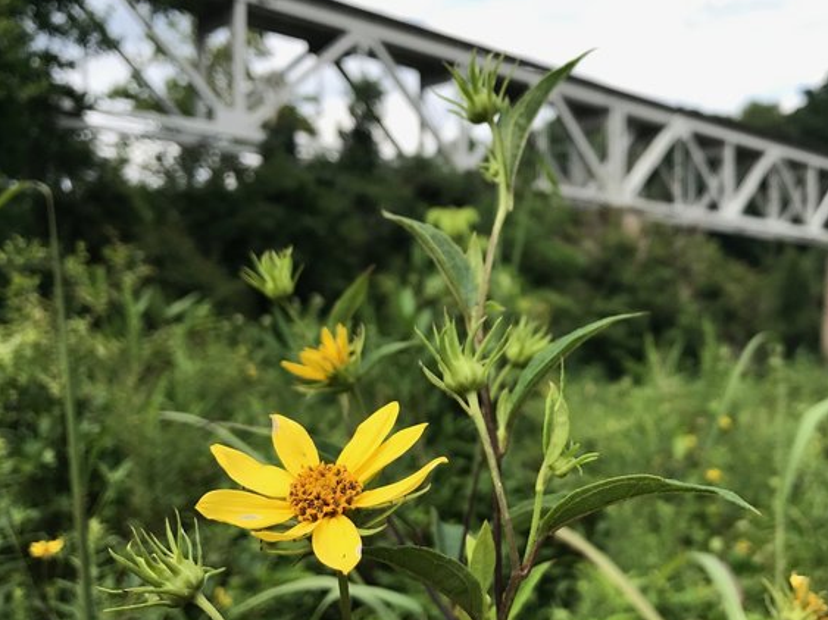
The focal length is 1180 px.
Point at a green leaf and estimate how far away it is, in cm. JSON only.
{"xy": [619, 494], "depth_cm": 30.5}
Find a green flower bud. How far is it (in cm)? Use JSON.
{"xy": [163, 567], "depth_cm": 30.7}
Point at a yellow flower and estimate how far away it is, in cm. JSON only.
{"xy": [316, 485], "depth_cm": 31.5}
